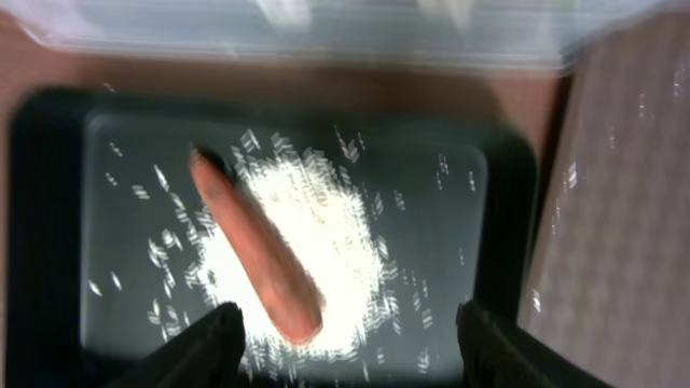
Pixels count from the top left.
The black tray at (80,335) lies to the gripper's left.
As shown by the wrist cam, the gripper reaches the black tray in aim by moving down.
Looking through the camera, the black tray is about 225 mm away.
